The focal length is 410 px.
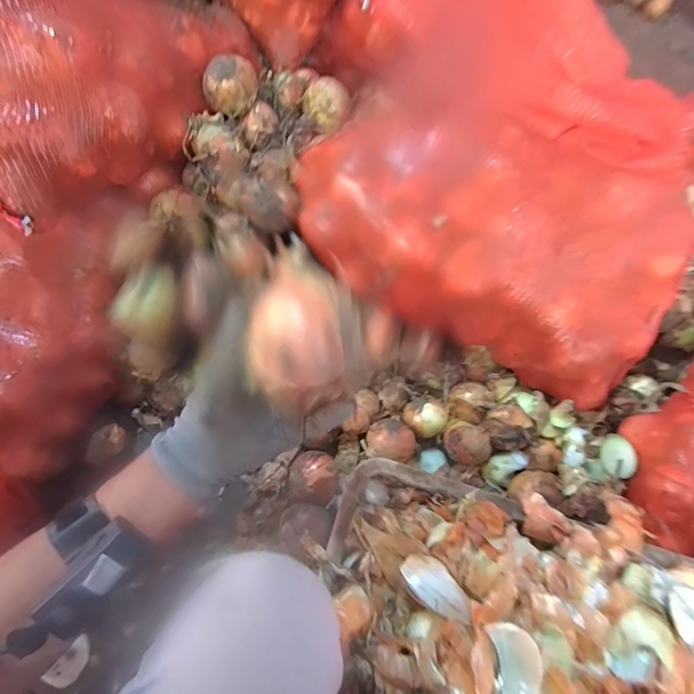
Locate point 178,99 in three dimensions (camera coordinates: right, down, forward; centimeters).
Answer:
(-26.8, -39.3, 65.8)

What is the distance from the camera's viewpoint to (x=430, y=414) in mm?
725

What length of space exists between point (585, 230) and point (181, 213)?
643 mm

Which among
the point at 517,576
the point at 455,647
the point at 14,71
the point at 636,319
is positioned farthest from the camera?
the point at 636,319

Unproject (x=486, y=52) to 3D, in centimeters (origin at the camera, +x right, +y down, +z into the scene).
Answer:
(21.5, -45.3, 63.8)

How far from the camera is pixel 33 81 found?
53.7 centimetres

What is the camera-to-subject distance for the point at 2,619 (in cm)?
27.5

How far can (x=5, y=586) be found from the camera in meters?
0.287

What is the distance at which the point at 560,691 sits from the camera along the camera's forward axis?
0.336 m

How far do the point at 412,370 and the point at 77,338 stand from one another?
0.556 meters

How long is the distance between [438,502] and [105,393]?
1.843 feet

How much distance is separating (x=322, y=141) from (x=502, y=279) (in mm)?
408

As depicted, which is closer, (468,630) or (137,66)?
(468,630)

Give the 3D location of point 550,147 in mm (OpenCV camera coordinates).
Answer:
(327, -319, 665)

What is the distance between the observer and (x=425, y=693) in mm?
343

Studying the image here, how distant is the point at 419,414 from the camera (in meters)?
0.724

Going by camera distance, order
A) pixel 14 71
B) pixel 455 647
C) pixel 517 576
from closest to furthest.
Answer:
pixel 455 647 < pixel 517 576 < pixel 14 71

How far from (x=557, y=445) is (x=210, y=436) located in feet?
1.954

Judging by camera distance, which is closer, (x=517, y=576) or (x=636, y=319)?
(x=517, y=576)

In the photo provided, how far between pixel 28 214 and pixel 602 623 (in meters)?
0.823

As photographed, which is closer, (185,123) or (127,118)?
(127,118)

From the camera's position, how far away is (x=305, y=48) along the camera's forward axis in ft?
2.639

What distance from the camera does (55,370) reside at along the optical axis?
0.647 metres
